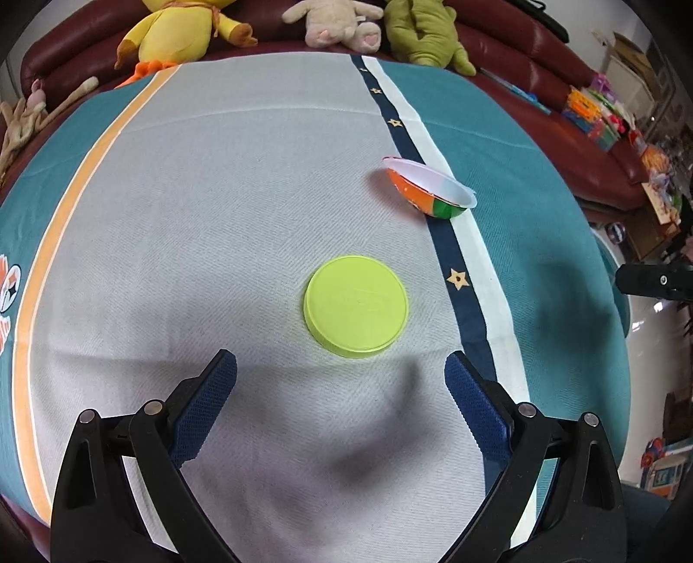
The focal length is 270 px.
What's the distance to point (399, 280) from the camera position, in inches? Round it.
6 in
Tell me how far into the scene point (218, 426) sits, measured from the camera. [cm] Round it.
11 cm
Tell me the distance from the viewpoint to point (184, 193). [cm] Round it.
17 cm
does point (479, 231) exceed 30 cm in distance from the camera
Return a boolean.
false
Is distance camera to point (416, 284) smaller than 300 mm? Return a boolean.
true
